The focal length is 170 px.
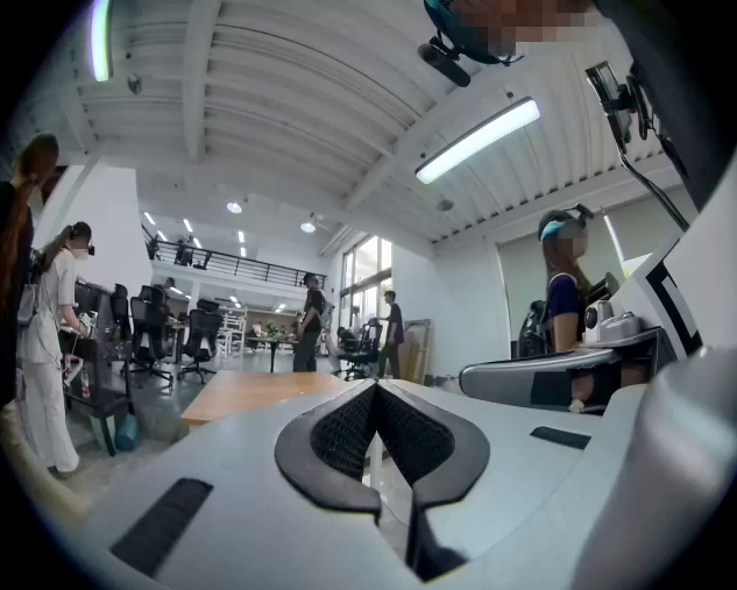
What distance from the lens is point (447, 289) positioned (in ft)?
9.75

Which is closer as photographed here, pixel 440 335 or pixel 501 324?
pixel 501 324

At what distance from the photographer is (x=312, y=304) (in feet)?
7.61

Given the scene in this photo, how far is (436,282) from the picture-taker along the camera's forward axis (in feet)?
10.48

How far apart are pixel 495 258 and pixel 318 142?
2.81 meters

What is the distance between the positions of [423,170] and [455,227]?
165.0 cm

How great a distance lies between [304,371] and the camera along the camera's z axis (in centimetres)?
208.0

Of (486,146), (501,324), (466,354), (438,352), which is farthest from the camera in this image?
(438,352)

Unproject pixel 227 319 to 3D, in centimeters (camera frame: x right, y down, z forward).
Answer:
(-530.3, 92.3, 559.7)

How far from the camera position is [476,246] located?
103.49 inches

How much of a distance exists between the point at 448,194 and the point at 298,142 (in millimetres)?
1853

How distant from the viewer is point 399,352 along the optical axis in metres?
3.32

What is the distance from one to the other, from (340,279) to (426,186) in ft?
18.03

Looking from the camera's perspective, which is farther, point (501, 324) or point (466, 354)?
point (466, 354)

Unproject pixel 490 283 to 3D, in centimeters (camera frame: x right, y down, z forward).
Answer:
(187.2, -17.9, 237.3)

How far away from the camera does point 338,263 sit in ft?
24.03

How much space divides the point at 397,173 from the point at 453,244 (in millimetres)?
1714

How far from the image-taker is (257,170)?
1571 mm

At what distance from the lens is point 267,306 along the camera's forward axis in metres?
7.00

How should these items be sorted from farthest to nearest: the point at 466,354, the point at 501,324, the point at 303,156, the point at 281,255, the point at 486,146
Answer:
the point at 281,255
the point at 466,354
the point at 501,324
the point at 303,156
the point at 486,146

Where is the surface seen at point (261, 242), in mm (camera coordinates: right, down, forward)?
(-4440, -2170, 6509)

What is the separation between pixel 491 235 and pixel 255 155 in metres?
3.42

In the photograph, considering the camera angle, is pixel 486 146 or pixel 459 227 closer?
pixel 486 146
